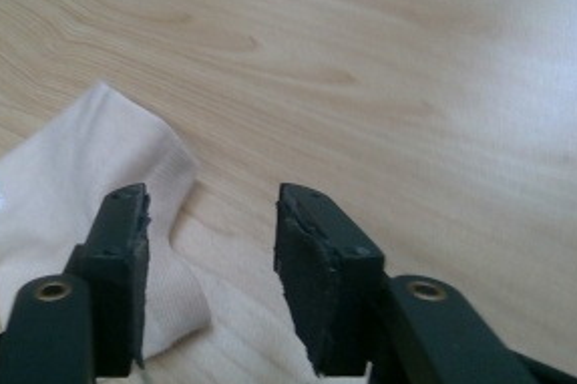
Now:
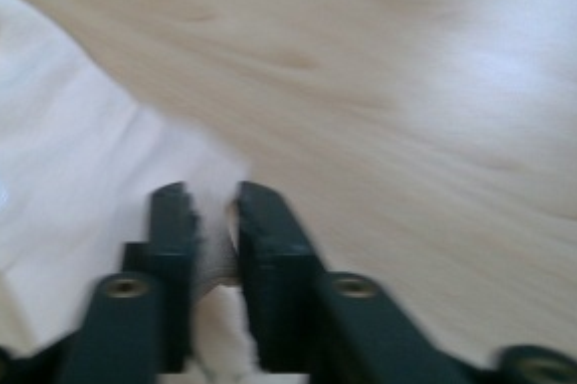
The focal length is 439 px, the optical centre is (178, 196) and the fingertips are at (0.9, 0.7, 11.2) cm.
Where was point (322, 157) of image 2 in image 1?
[370, 162]
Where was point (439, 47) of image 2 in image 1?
[479, 56]
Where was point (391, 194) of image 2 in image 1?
[445, 193]
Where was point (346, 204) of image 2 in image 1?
[399, 204]
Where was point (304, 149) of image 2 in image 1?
[351, 155]
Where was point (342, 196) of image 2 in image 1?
[394, 197]
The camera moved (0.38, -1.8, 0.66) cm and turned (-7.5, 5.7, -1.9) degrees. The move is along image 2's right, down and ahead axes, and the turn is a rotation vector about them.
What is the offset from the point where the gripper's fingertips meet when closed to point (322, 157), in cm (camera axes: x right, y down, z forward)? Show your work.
Same point in image 1: (370, 162)
Lens distortion: small
Without the rotation = (370, 162) rotated by (7.5, -5.7, 1.9) degrees = (325, 111)
Disparity in y = 111 - 157 = -46 px
Pixels from centre = 111 - 196 = -85 px
Depth = (focal length * move down - pixels from centre * move ahead) / disparity = (439 * (-1.8) - (-85) * 0.66) / (-46) = (-790.2 - (-56.1)) / (-46) = -734.1 / (-46) = 16.0 cm
Right of the camera = (x - centre x) * depth / focal length = (322 - 178) * 16.0 / 439 = 5.2 cm
Down from the camera = (y - centre y) * depth / focal length = (157 - 196) * 16.0 / 439 = -1.4 cm
Offset = (right, down, depth) - fingertips = (5.2, -1.4, 16.0) - (0.9, 0.7, 11.2) = (4.3, -2.1, 4.8) cm
Between the fingers? no
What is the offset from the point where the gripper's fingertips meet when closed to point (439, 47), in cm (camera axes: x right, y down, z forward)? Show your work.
Same point in image 1: (479, 56)
Lens distortion: small
Without the rotation = (479, 56) rotated by (7.5, -5.7, 1.9) degrees = (437, 10)
Disparity in y = 10 - 47 = -37 px
Pixels from centre = 10 - 196 = -186 px
Depth = (focal length * move down - pixels from centre * move ahead) / disparity = (439 * (-1.8) - (-186) * 0.66) / (-37) = (-790.2 - (-122.76)) / (-37) = -667.44 / (-37) = 18.0 cm
Right of the camera = (x - centre x) * depth / focal length = (439 - 178) * 18.0 / 439 = 10.7 cm
Down from the camera = (y - centre y) * depth / focal length = (47 - 196) * 18.0 / 439 = -6.1 cm
Offset = (right, down, depth) - fingertips = (10.7, -6.1, 18.0) - (0.9, 0.7, 11.2) = (9.8, -6.8, 6.8) cm
Between the fingers? no
